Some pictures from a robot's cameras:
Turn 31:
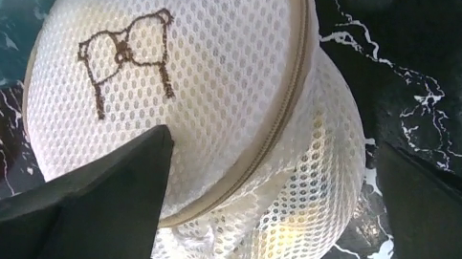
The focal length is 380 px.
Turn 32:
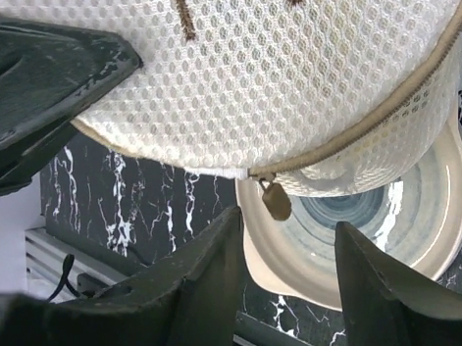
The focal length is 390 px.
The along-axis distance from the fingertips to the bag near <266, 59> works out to 0.030 metres.
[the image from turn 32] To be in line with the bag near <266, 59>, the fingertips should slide 0.006 metres left.
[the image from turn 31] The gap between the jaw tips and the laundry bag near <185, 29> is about 0.059 metres.
